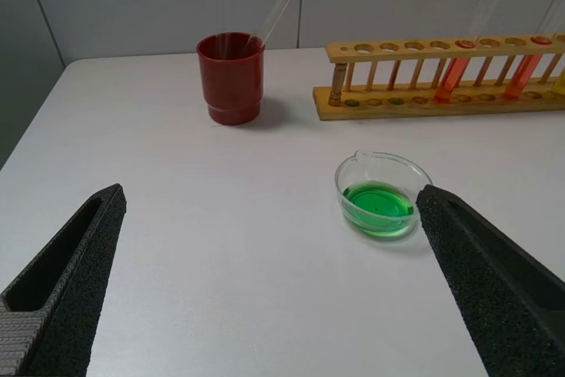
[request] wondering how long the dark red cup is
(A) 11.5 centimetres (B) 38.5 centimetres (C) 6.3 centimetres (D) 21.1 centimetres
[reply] A
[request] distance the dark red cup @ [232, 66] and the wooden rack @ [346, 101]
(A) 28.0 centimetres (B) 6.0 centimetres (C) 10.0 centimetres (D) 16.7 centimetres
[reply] D
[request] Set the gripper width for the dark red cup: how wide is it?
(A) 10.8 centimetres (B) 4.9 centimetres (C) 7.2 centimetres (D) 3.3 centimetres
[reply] C
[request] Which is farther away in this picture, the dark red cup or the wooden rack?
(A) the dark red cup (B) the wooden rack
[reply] B
